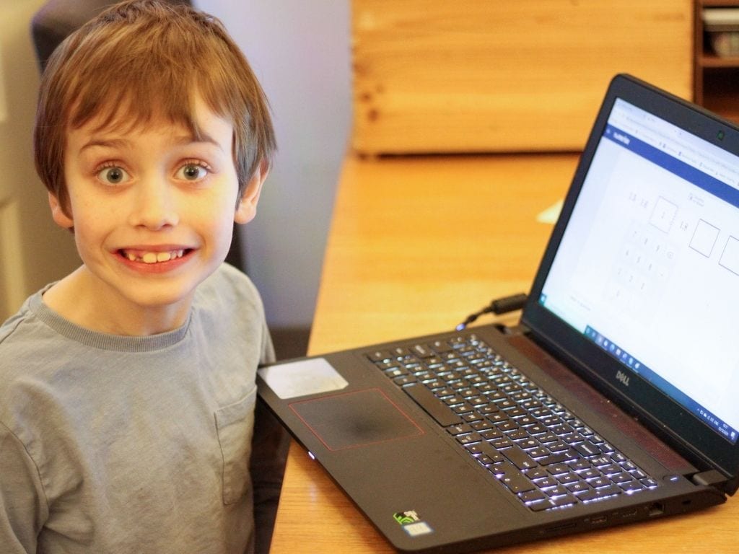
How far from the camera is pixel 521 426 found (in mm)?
830

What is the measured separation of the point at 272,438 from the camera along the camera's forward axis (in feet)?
3.51

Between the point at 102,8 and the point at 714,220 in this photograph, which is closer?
the point at 714,220

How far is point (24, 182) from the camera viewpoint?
4.38ft

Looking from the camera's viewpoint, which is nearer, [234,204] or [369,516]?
[369,516]

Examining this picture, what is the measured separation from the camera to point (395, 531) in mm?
688

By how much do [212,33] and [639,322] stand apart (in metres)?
0.45

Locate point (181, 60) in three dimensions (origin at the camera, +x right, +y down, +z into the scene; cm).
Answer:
(-15, -17, 80)

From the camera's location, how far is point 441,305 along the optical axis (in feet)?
3.65

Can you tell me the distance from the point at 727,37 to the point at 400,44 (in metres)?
0.48

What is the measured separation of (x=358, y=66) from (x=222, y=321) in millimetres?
655

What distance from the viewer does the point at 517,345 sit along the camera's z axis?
3.22 feet

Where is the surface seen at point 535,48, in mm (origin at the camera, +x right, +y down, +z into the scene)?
(246, -339, 1491)

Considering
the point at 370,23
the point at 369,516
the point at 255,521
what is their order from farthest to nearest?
the point at 370,23 → the point at 255,521 → the point at 369,516

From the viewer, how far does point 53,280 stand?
1.44m

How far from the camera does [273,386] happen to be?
0.91 m

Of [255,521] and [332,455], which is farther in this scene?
[255,521]

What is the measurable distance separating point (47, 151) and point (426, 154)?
33.6 inches

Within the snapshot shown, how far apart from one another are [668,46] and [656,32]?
0.03 meters

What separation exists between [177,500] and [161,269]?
21cm

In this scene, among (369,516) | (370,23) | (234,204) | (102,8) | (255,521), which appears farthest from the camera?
(370,23)

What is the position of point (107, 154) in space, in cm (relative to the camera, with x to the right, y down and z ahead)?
(-20, -9, 77)

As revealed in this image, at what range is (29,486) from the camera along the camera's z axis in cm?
79
